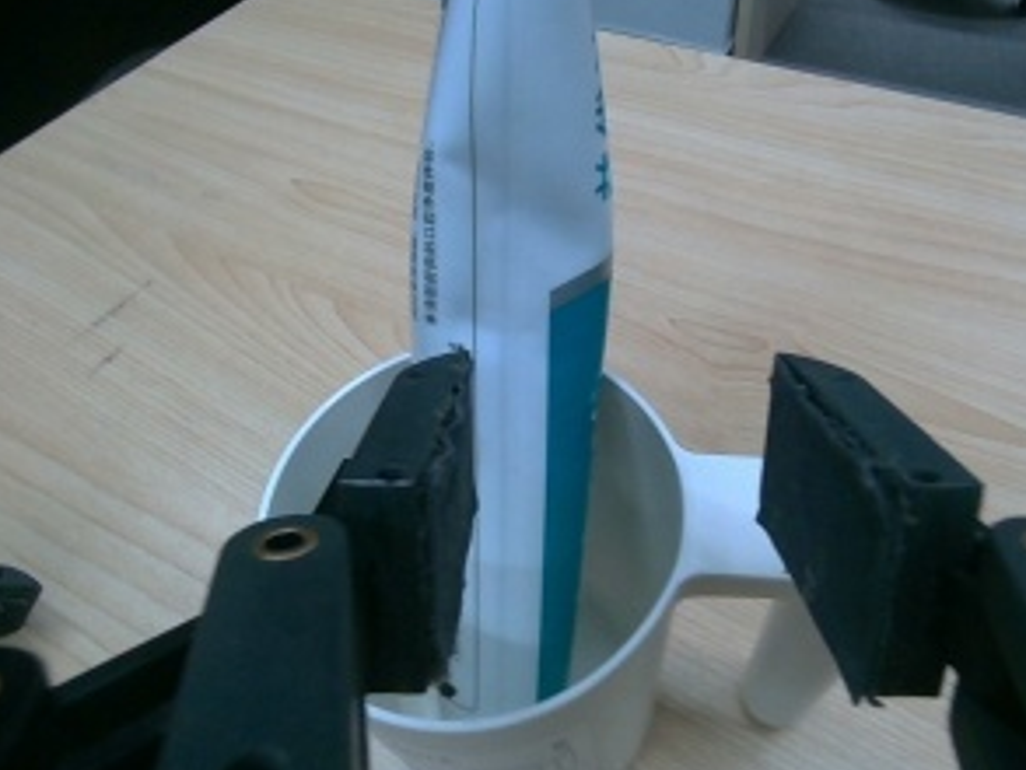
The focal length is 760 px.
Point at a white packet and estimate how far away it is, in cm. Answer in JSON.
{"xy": [513, 208], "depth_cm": 12.2}
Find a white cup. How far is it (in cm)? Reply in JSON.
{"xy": [677, 547], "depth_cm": 12.7}
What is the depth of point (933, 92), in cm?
140.2
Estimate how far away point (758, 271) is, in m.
0.298
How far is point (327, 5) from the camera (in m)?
0.470
